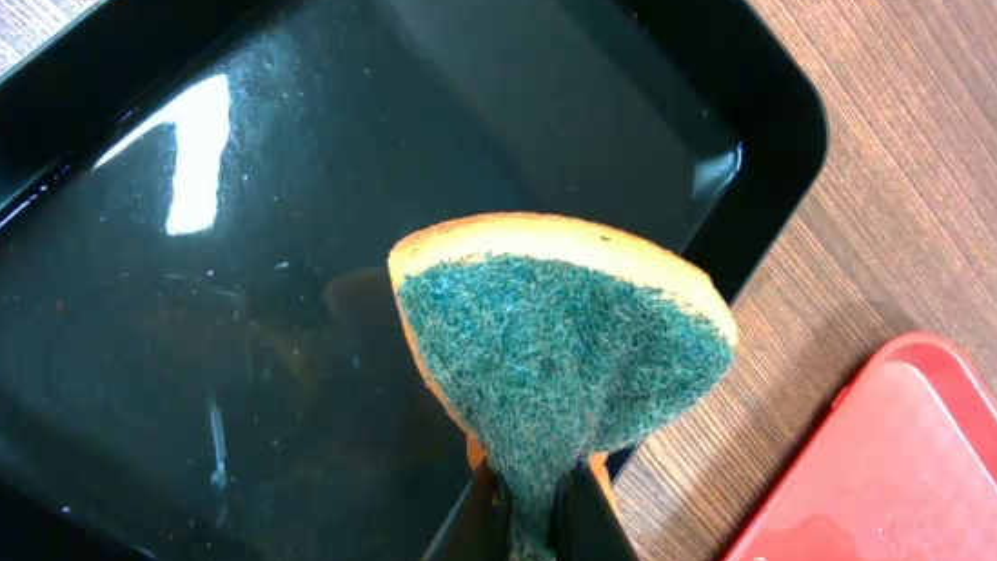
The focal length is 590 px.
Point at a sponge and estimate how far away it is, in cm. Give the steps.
Position in the image: (563, 356)
Edges: (460, 426), (732, 319)
Apparent size = √((732 - 460)² + (426 - 319)²) = 292 px
Actual size ≈ 4.1 cm
Depth = focal length · actual size / apparent size = 590 · 4.1 / 292 = 8.3 cm
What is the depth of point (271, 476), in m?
0.18
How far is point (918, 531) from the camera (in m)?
0.29
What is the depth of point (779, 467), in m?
0.26
